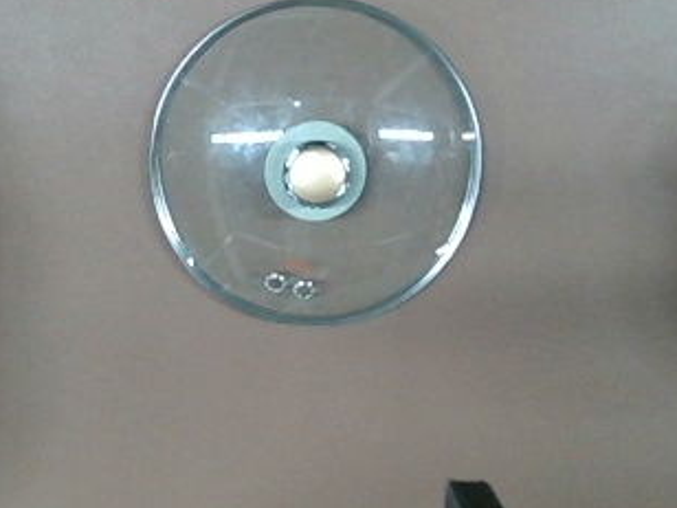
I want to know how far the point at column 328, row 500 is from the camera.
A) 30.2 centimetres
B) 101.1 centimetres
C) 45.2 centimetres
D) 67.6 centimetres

D

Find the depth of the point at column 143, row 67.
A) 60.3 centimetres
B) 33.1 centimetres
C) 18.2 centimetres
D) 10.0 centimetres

A

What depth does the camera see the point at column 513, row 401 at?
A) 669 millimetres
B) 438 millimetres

A

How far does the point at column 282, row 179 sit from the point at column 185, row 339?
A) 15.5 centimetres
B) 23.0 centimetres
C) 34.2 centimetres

A

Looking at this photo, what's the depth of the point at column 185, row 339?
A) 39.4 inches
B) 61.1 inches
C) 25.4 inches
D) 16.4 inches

C

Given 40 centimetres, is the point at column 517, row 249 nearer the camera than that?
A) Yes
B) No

B

